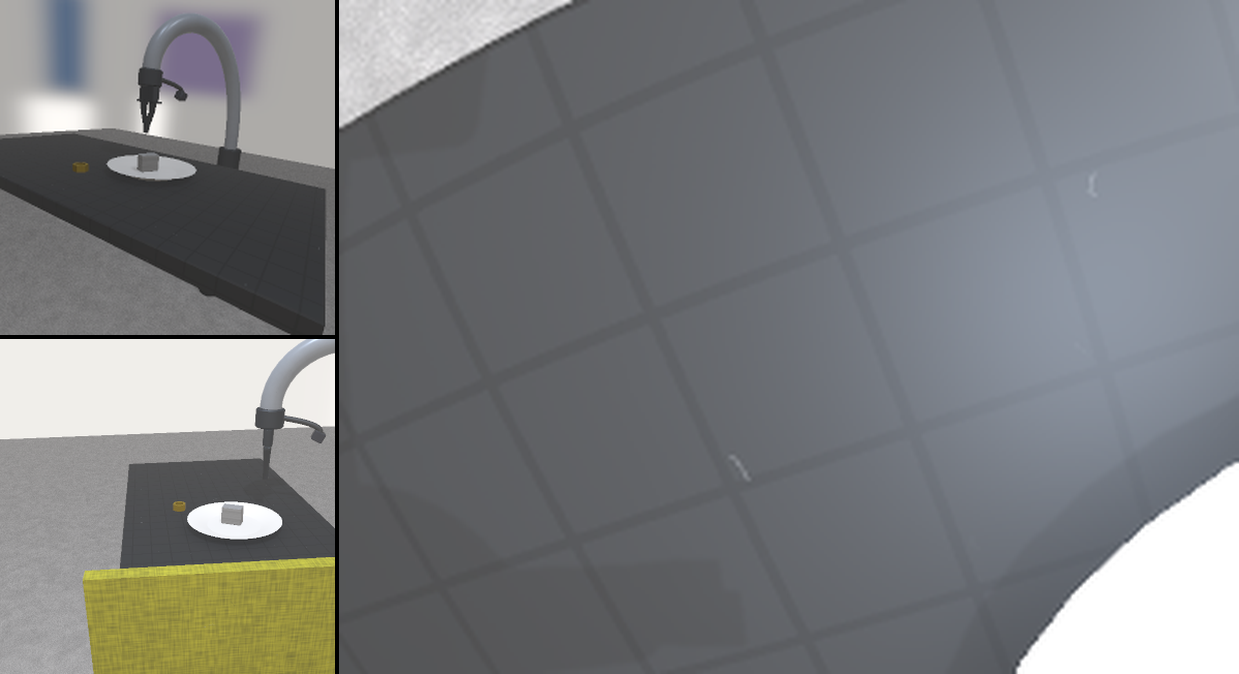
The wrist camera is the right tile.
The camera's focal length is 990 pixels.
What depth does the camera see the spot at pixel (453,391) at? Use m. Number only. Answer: 0.216
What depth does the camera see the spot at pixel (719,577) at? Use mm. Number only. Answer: 222
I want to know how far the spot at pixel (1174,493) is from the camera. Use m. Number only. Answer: 0.200
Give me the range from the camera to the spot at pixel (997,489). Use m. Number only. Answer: 0.206
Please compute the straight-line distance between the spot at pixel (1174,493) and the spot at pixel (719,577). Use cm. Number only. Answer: 10.4
